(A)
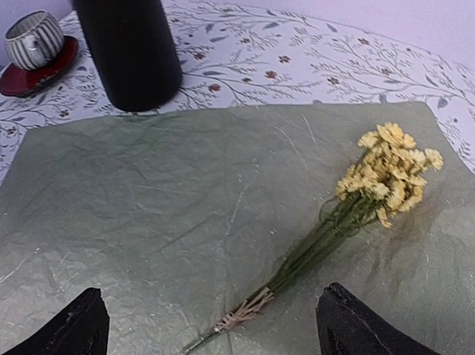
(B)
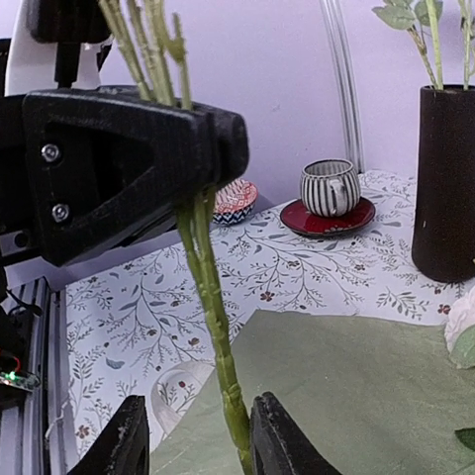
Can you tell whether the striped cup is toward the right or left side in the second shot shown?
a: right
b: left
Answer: a
